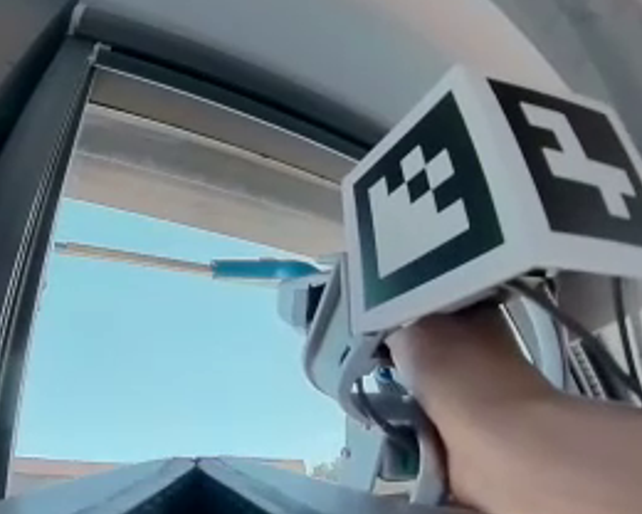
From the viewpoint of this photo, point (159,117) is 0.431 meters away.
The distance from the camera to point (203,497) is 0.087 meters.
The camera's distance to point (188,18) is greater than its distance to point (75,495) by 0.363 meters.
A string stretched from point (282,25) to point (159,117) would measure 0.214 meters.
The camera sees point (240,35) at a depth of 0.469 meters.
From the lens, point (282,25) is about 0.478 meters away.
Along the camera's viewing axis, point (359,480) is 0.149 meters out.
